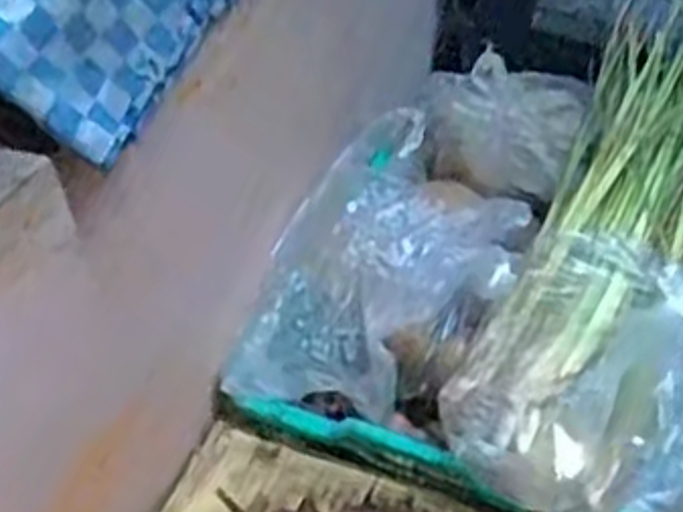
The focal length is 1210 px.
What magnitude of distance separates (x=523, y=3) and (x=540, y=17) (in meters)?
0.021

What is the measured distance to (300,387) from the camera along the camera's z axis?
861mm

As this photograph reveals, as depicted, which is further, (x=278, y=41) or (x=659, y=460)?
(x=278, y=41)

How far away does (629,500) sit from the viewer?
2.522 ft

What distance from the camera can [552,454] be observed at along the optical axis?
72.8cm

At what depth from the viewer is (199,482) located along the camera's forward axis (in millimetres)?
858

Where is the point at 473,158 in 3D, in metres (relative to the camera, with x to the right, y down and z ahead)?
(0.104, -0.077, 0.956)

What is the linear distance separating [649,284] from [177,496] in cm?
36.5

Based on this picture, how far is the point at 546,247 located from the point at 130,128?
364 millimetres

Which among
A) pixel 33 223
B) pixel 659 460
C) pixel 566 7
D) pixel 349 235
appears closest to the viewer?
pixel 33 223

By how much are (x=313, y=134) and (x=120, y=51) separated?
34.7 cm

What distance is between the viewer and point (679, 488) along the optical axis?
78.8cm

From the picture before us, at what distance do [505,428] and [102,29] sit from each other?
35.7cm

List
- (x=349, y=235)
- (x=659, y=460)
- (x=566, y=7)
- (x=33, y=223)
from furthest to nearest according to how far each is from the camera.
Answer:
(x=566, y=7)
(x=349, y=235)
(x=659, y=460)
(x=33, y=223)

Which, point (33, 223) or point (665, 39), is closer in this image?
point (33, 223)

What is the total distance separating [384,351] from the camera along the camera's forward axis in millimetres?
842

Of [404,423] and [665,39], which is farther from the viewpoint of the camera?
[665,39]

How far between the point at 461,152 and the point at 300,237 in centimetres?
15.4

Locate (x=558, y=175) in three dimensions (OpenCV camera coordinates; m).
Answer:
(0.170, -0.064, 0.948)

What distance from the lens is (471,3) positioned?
1092mm

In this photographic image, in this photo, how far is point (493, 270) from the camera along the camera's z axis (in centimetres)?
84.2

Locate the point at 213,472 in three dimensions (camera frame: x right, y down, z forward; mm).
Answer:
(-90, 154, 862)

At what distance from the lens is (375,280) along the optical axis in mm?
861
